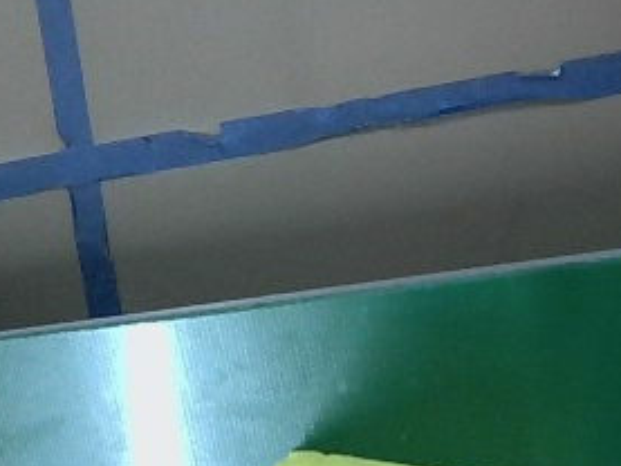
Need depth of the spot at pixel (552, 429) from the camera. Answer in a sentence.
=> The z-distance from the camera to the spot at pixel (552, 429) is 18.7 cm.
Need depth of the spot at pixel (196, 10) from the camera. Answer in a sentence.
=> The z-distance from the camera to the spot at pixel (196, 10) is 28.4 cm.
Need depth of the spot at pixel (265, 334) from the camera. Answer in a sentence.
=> The z-distance from the camera to the spot at pixel (265, 334) is 20.6 cm.
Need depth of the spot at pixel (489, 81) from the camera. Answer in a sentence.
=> The z-distance from the camera to the spot at pixel (489, 81) is 26.1 cm.
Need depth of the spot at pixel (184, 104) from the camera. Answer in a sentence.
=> The z-distance from the camera to the spot at pixel (184, 104) is 28.6 cm.
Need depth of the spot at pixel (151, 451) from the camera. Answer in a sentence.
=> The z-distance from the camera to the spot at pixel (151, 451) is 21.3 cm.
